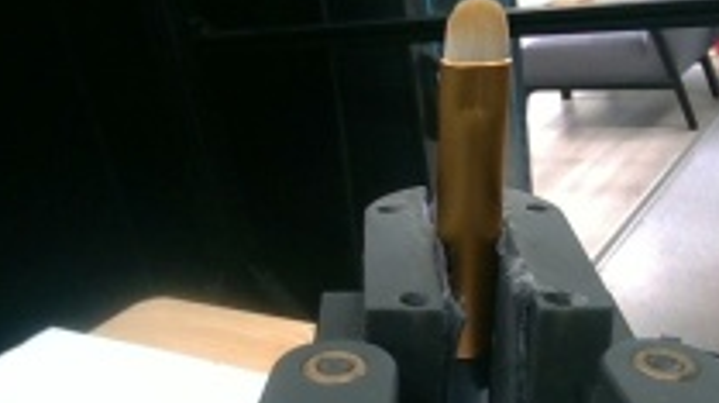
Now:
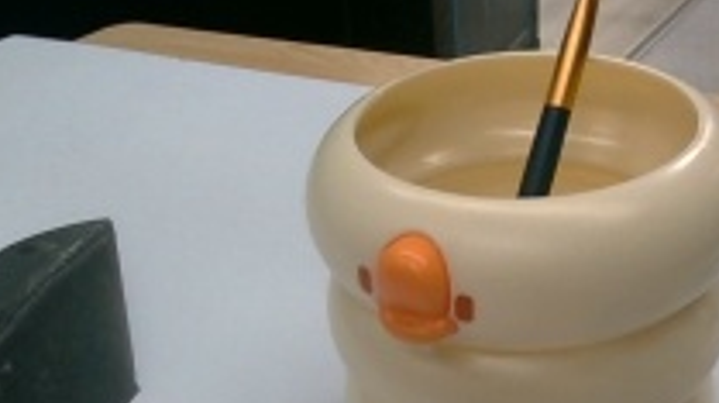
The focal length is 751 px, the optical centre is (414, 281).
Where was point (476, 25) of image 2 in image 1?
hidden
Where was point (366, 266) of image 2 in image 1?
out of view
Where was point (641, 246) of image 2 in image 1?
out of view
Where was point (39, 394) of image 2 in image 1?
on the gripper
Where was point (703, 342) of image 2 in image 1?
out of view
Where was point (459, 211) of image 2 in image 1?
out of view
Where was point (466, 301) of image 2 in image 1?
out of view
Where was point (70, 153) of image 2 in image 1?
out of view
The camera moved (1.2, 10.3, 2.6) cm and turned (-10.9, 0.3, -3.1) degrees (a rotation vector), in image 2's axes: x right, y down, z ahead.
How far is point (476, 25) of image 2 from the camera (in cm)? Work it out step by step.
In image 1: hidden, so can't triangulate
Depth ≈ 185.7 cm
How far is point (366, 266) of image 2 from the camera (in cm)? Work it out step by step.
In image 1: out of view, so can't triangulate
Depth ≈ 15.4 cm
